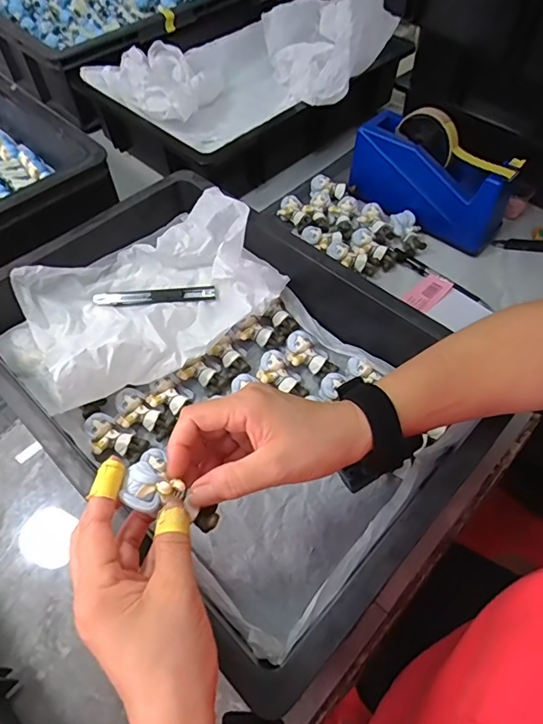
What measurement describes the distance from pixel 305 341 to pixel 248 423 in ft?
0.660

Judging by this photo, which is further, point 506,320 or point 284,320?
point 284,320

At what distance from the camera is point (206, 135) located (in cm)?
69.0

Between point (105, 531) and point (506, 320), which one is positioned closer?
point (105, 531)

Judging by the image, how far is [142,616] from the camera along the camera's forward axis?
22.7cm

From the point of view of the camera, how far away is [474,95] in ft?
1.720

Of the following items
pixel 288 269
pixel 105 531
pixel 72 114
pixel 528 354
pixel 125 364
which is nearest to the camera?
pixel 105 531

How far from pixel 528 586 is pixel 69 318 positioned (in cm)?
45.3

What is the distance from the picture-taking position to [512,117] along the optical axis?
1.623 feet

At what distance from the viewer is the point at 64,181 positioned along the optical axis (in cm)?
50.8

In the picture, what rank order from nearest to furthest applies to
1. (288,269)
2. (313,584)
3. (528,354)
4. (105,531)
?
(105,531) < (528,354) < (313,584) < (288,269)

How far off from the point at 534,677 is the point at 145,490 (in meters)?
0.223

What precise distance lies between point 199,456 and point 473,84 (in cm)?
49.9

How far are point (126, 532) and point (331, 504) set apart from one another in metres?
0.185

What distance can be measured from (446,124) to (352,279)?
21.2 centimetres

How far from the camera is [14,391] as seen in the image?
1.241 feet

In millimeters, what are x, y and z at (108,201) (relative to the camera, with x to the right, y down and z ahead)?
(-197, -193, 562)

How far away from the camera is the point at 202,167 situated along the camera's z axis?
0.572 m

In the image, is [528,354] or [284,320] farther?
[284,320]

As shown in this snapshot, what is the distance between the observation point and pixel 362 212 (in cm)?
58.0

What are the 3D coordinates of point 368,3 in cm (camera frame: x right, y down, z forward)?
(10.6, -39.4, 51.3)

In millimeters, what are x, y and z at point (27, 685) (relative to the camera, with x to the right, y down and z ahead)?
(-177, 235, 339)

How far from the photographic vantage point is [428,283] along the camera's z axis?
20.66 inches
